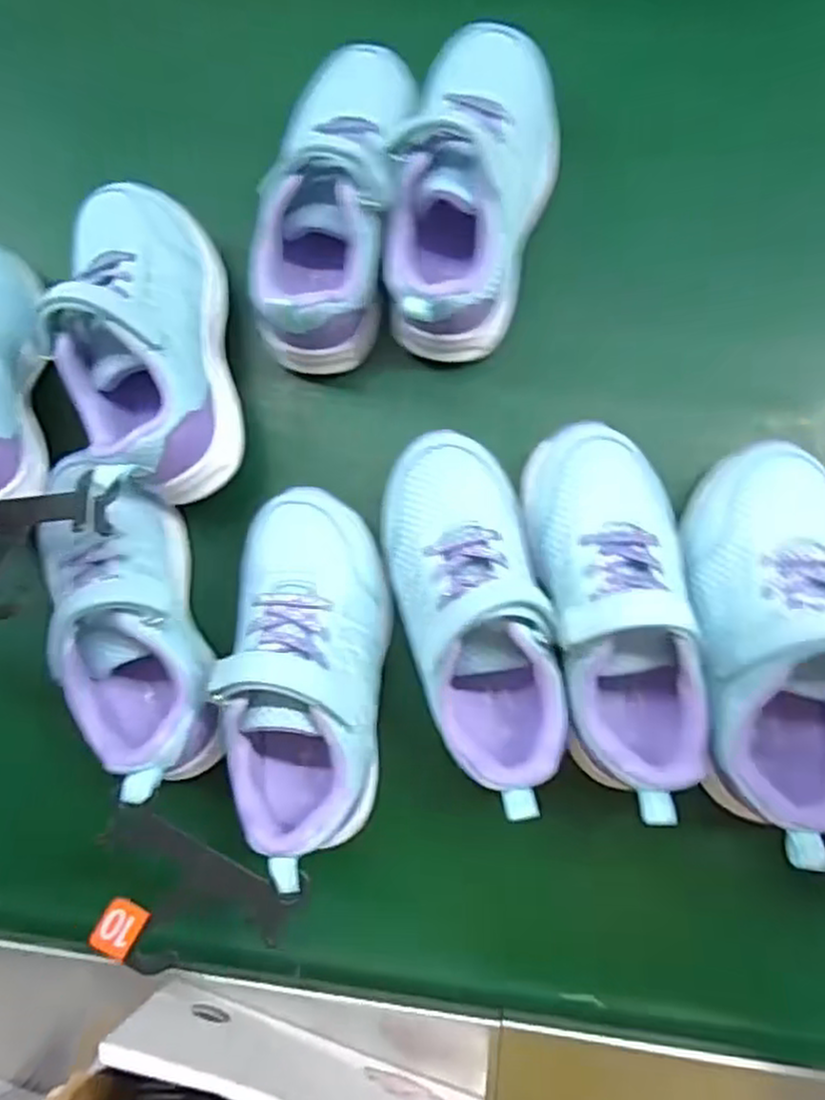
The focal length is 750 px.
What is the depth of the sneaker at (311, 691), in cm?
39.2
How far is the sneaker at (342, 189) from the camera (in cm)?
42.8
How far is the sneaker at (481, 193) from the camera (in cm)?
42.0
